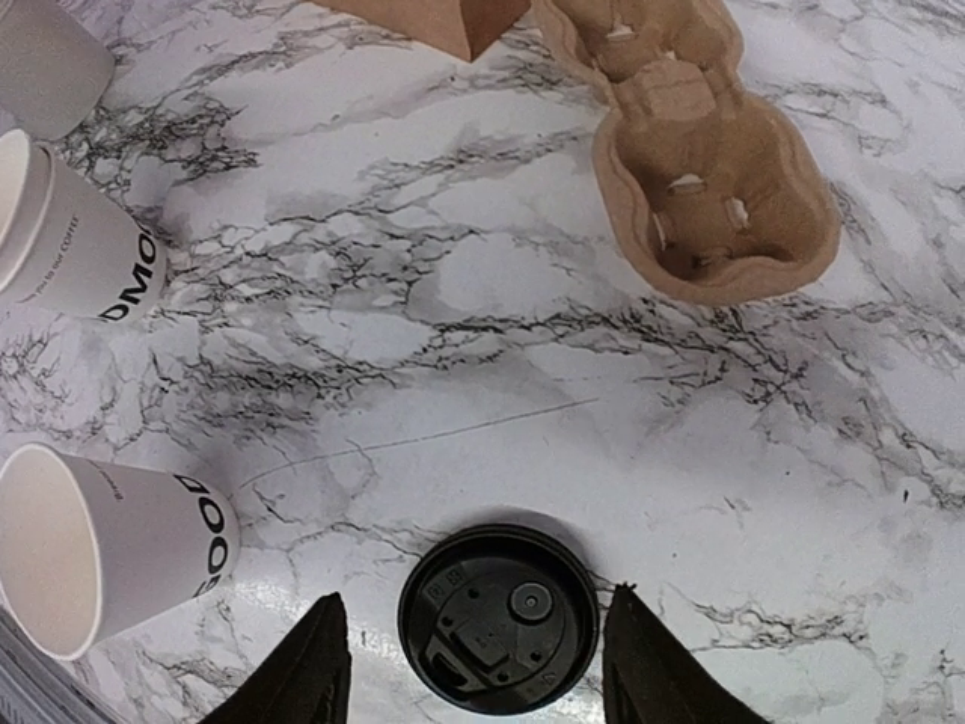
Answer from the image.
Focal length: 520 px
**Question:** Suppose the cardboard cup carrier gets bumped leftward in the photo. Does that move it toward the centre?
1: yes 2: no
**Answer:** 1

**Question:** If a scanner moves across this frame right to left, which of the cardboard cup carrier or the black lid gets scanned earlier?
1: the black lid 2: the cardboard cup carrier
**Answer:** 2

